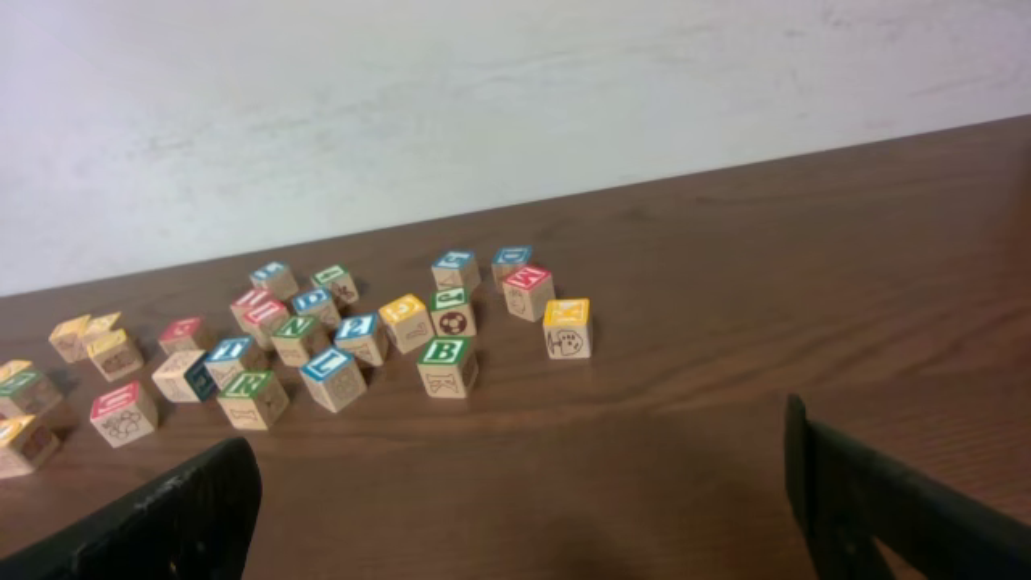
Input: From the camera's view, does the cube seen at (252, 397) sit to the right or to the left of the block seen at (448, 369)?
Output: Left.
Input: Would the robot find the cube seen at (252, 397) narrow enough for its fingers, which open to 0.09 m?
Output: Yes.
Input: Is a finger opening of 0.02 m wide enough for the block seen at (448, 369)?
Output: No.
